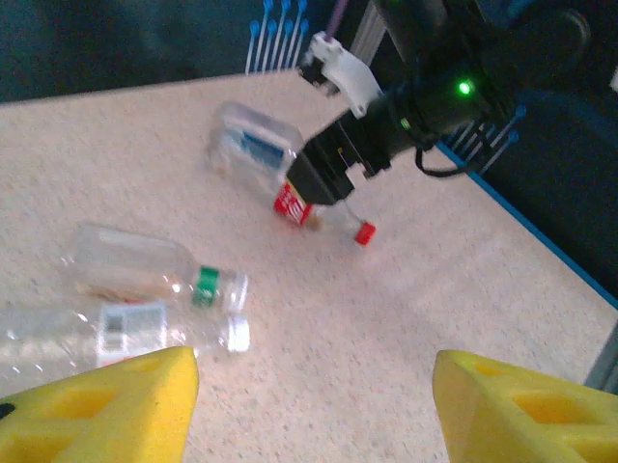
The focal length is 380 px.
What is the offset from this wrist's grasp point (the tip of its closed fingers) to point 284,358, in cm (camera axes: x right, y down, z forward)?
(-2.6, 9.5, 28.9)

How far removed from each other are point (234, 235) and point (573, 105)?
55.3cm

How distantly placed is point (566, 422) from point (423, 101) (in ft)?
0.874

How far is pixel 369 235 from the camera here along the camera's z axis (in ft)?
1.553

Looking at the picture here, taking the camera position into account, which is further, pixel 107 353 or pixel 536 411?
pixel 107 353

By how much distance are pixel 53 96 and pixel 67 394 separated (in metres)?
0.570

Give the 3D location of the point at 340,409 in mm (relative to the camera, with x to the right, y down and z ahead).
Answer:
(31, 175, 367)

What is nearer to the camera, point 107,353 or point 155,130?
point 107,353

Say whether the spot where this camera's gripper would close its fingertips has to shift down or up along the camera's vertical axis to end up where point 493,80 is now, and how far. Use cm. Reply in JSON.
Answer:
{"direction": "up", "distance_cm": 13.6}

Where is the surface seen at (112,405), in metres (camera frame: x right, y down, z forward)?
(-0.034, 0.030, 0.064)

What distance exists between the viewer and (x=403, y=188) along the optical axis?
0.617 meters

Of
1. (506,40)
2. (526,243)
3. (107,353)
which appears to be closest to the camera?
(506,40)

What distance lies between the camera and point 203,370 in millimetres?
351

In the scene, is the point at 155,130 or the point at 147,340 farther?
the point at 155,130

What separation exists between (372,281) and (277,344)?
0.154 meters

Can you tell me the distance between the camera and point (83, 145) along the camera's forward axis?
18.56 inches

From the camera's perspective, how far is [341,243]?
0.502m

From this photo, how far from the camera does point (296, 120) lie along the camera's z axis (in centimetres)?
64.4

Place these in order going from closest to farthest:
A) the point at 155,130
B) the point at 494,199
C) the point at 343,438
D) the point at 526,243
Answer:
the point at 343,438
the point at 155,130
the point at 526,243
the point at 494,199

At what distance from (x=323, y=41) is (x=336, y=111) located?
0.378m

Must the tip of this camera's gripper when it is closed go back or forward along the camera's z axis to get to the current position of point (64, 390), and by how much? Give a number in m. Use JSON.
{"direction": "back", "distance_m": 0.025}

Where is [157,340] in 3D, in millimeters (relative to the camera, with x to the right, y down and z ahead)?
(-120, 87, 298)

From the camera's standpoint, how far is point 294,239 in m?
0.481

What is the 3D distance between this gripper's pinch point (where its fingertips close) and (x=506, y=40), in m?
0.239

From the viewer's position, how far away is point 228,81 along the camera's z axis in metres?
0.653

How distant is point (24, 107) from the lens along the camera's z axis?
48.1 centimetres

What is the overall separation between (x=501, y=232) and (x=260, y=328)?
1.473 feet
